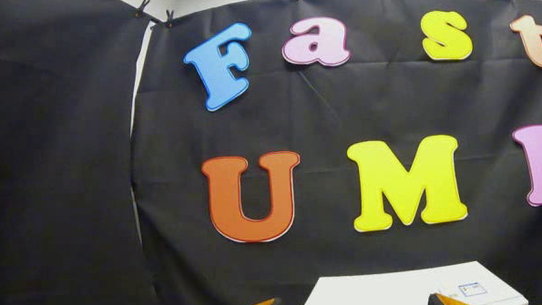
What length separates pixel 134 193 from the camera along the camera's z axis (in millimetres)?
883

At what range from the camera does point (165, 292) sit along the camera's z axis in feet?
2.729

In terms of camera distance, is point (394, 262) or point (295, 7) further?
point (295, 7)

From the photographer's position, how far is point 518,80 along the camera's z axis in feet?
2.231

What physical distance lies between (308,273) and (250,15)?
1049mm

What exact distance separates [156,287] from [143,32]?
1003 mm

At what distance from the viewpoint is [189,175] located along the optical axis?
0.896m

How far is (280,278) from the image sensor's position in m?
0.759

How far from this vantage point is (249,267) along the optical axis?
78.7cm

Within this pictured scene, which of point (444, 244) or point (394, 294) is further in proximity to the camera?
point (444, 244)

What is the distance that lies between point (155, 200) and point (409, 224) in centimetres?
77.0

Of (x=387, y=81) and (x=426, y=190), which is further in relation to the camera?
(x=387, y=81)

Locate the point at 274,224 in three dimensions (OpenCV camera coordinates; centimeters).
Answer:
(0.4, 22.8, 80.2)

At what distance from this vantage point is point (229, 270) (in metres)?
0.797

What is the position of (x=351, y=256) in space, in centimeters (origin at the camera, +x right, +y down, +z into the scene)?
(20.8, 32.4, 72.8)

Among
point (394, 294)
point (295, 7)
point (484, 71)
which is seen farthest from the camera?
point (295, 7)

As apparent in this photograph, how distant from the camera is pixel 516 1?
741 mm

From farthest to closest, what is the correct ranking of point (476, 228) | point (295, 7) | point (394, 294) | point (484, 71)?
point (295, 7) > point (484, 71) > point (476, 228) > point (394, 294)

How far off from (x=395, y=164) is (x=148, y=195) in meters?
0.764

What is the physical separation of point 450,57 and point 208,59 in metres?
0.829

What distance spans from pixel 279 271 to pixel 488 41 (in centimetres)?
112.9

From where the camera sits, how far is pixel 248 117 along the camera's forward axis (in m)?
0.909

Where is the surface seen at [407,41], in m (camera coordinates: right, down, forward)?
(0.430, -0.442, 0.843)
